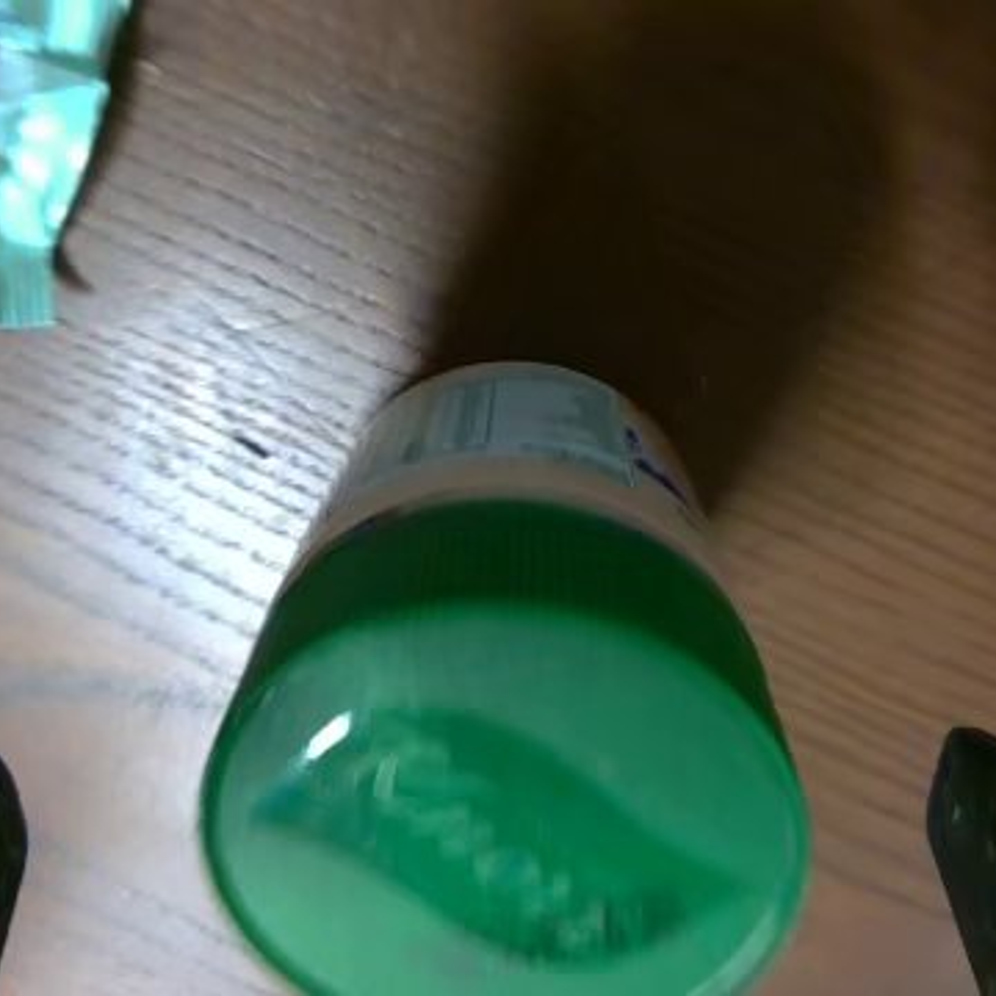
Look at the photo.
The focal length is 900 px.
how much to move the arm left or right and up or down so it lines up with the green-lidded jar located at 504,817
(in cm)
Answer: 0.5 cm right / 0.3 cm up.
